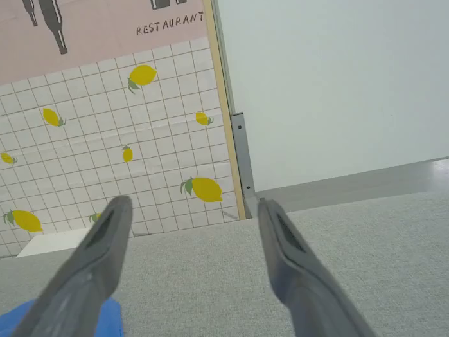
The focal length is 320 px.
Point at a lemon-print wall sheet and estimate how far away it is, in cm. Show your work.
Pixel: (61, 141)
Endpoints: (13, 82), (44, 233)
Apparent span = sqrt((44 - 13)^2 + (233 - 82)^2) = 154 px
Real span ≈ 47.0 cm
Distance from the camera = focal length * real span / apparent span = 320 * 47.0 / 154 = 97.7 cm
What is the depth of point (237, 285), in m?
0.307
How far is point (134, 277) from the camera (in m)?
0.360
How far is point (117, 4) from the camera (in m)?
0.765
